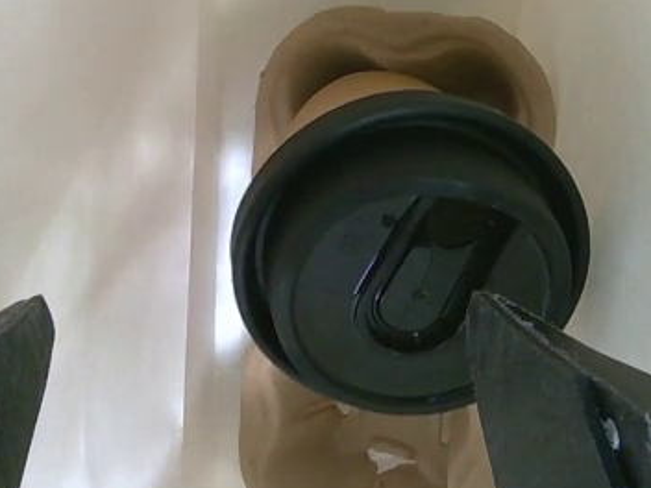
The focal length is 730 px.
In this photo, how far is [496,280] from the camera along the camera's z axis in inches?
6.14

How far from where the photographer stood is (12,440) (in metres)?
0.122

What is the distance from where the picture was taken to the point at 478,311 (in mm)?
147

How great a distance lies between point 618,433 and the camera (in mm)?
90

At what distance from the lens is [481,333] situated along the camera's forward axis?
0.472 feet

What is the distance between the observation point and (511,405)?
0.416ft

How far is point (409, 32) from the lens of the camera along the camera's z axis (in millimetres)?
217
